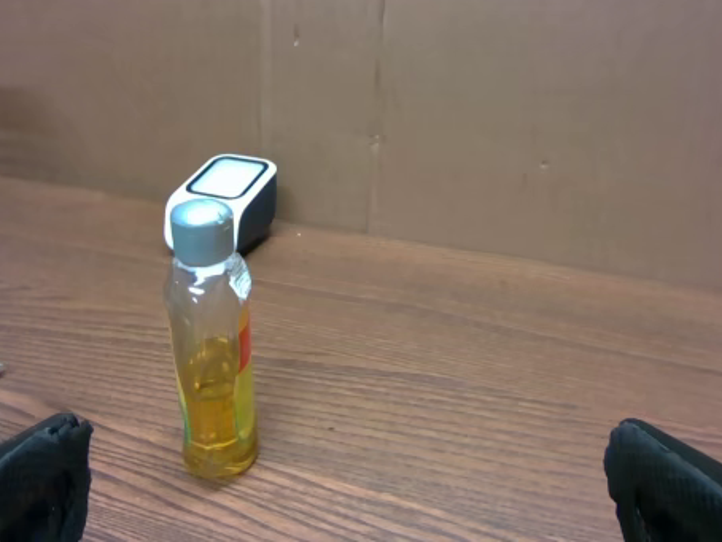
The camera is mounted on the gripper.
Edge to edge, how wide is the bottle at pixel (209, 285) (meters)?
0.040m
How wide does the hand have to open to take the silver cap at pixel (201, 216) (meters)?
0.030m
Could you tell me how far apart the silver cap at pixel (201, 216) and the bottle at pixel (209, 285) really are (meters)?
0.035m
